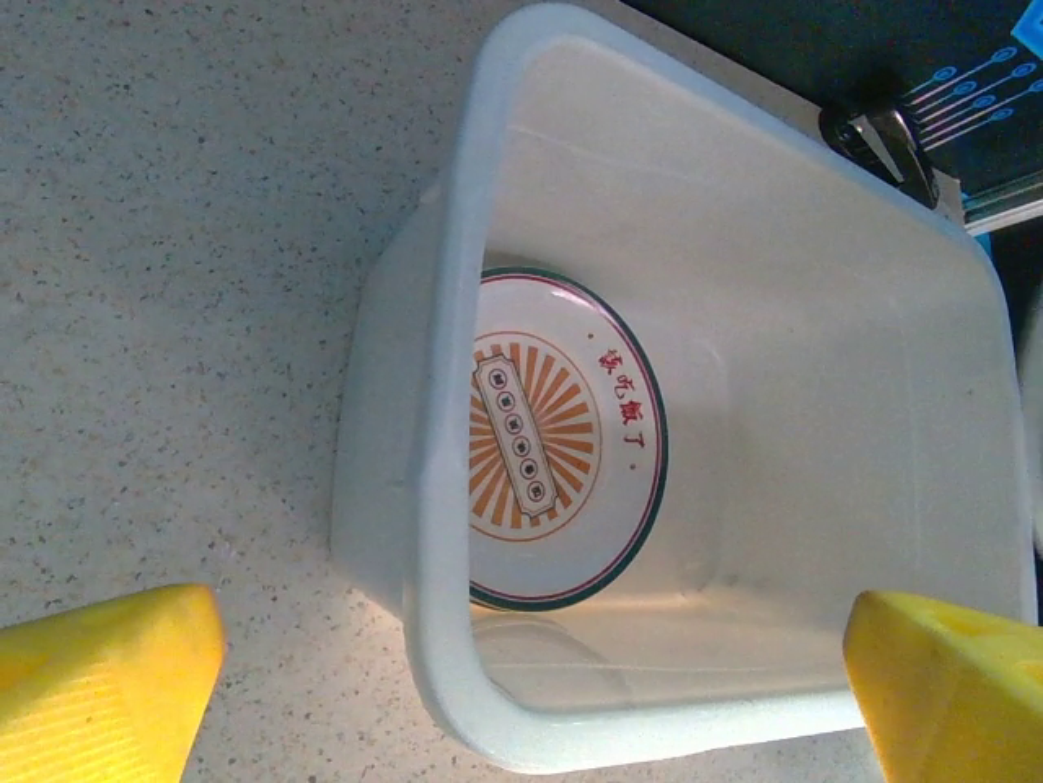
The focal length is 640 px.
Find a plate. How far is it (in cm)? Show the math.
Pixel: (566, 400)
Edges: (568, 279), (568, 604)
Size in the image = 604 - 279 = 325 px
Real size ≈ 17.5 cm
Depth = focal length * real size / size in the image = 640 * 17.5 / 325 = 34.5 cm
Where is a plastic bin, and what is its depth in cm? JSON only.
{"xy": [820, 322], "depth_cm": 39.7}
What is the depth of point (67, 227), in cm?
27.4
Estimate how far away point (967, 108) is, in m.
0.61
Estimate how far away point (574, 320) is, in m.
0.36
